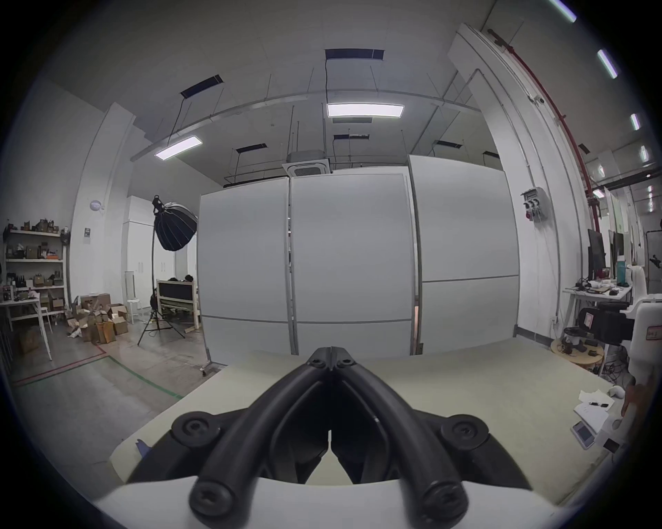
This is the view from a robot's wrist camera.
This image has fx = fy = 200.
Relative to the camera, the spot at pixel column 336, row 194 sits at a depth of 5 feet.
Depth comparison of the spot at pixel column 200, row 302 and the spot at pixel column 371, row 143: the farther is the spot at pixel column 371, row 143.
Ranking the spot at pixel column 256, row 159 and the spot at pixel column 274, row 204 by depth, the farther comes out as the spot at pixel column 256, row 159.
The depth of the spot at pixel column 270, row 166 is 24 feet.
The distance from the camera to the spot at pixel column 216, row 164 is 22 feet.
